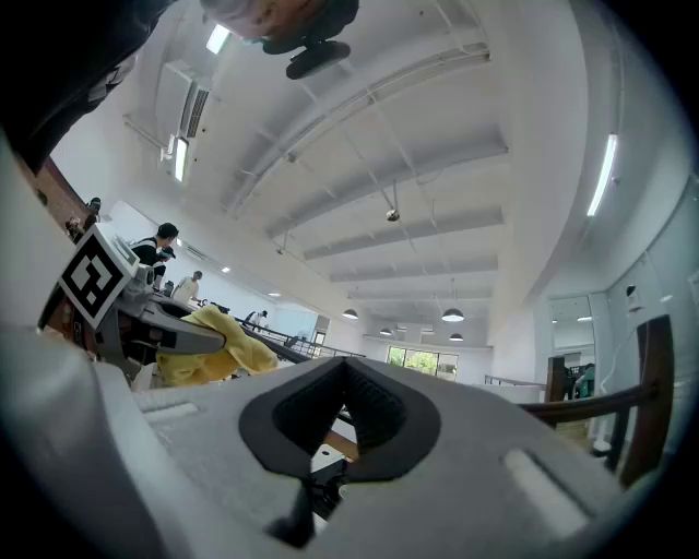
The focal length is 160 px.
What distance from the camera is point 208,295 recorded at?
4460 mm

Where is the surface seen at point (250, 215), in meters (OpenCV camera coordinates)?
(-2.597, -1.621, 3.958)

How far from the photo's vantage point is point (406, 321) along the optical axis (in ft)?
19.832

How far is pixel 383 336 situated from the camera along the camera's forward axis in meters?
5.923

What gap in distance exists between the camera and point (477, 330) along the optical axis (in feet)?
16.141

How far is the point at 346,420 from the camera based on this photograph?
688 millimetres

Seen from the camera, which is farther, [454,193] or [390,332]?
[390,332]

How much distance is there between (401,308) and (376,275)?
191.1 cm

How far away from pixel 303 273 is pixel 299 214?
2287 millimetres

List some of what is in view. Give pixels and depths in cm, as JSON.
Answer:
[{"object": "cloth", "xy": [250, 351], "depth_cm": 18.6}]

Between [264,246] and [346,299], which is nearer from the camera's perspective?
[264,246]

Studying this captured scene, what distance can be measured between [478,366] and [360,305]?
5047 millimetres

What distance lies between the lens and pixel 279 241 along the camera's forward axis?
183.85 inches

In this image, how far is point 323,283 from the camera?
19.127 feet

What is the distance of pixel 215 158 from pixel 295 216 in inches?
85.76

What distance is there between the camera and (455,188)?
2.221 meters

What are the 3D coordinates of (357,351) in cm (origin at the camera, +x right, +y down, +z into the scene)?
(40.0, 275.3, 567.9)

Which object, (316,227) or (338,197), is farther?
(316,227)
